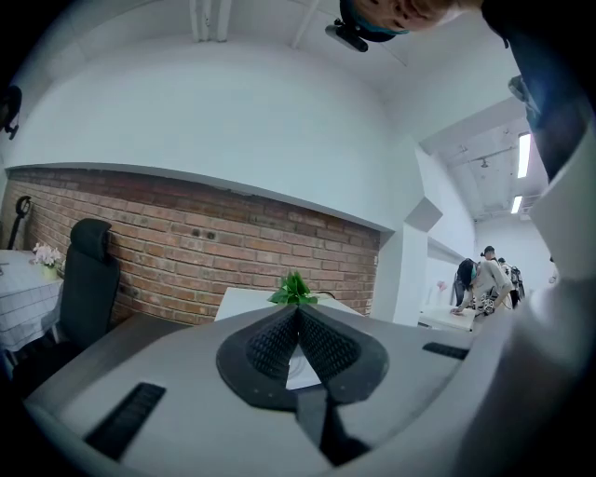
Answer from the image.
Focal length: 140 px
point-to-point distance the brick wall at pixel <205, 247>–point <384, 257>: 106 cm.
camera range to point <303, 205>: 66 cm.
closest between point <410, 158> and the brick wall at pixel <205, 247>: The brick wall at pixel <205, 247>.
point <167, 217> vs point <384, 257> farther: Point <384, 257>.
